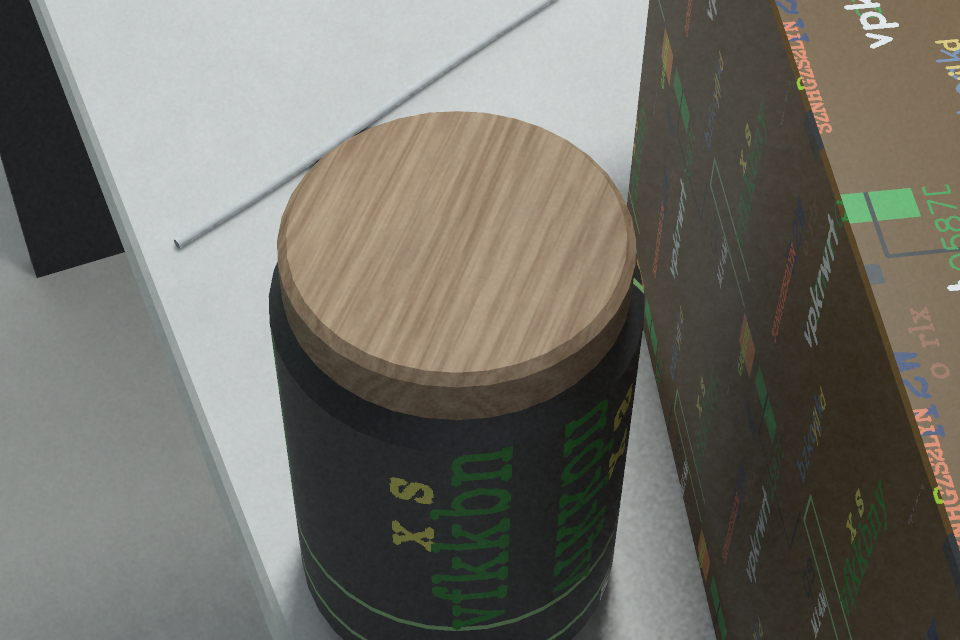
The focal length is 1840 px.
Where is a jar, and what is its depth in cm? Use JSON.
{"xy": [456, 378], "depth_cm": 34.9}
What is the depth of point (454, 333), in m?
0.355
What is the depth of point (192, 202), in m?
0.541
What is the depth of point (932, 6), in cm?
34.2
